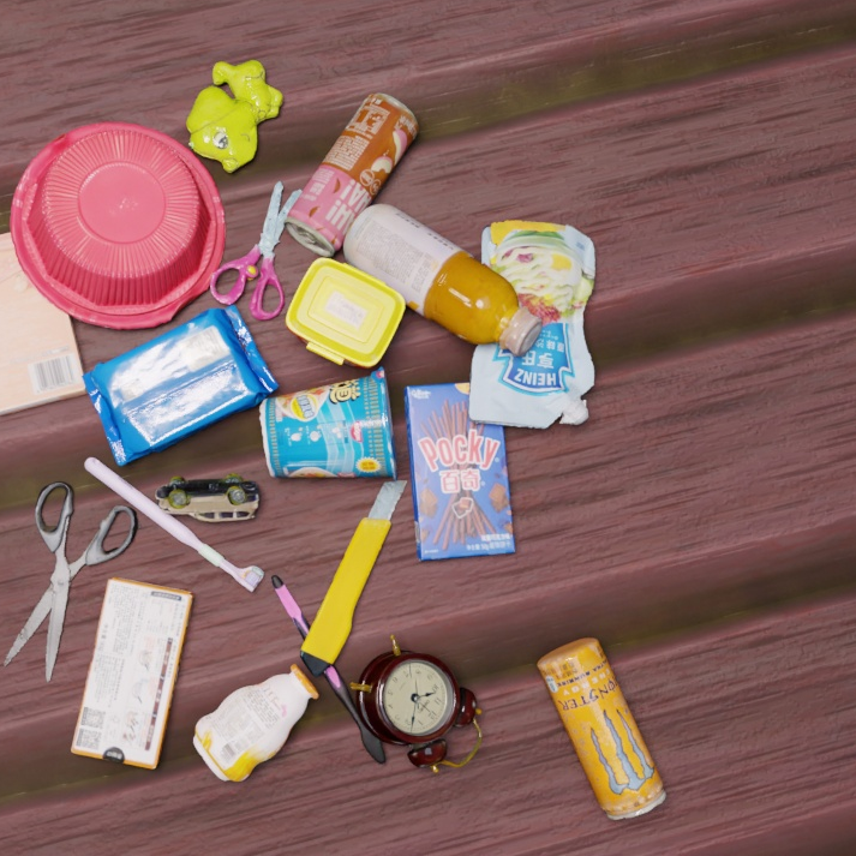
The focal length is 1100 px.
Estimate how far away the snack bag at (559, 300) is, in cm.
99.0
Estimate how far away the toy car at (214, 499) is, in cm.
97.0
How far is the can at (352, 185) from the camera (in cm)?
100.0
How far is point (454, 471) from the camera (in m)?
0.98
